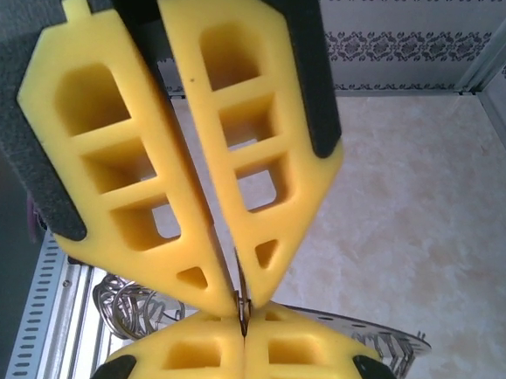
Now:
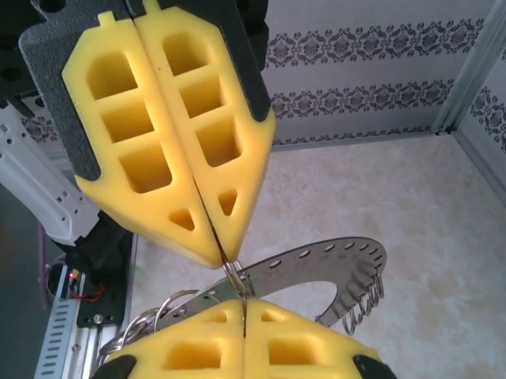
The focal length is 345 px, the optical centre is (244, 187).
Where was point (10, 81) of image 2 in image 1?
moved
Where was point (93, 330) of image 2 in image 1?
[85, 267]
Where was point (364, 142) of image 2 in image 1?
[382, 96]
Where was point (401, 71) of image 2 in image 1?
[436, 17]
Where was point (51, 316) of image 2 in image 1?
[41, 250]
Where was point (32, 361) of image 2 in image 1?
[23, 290]
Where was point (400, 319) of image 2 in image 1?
[397, 282]
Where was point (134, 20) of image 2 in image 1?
moved
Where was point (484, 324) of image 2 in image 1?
[479, 294]
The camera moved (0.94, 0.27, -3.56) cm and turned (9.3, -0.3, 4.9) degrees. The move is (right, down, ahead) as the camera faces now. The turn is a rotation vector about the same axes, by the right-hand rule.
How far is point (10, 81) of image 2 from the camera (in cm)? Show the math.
Match in image 1: it moved, so can't triangulate
Estimated depth ≈ 11.2 cm
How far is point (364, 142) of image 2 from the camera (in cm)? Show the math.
Match in image 1: (382, 96)
Lens distortion: small
With the camera's turn undone = (382, 96) rotated by (-9.3, 0.3, -4.9) degrees = (374, 143)
Disparity in x = 374 − 364 = 10 px
Pixels from centre = 374 − 244 = 130 px
Depth = (focal length × move right − pixels from centre × move ahead) / disparity = (345 × 0.94 − 130 × (-3.56)) / 10 = (324.3 − (-462.8)) / 10 = 787.1 / 10 = 78.7 cm
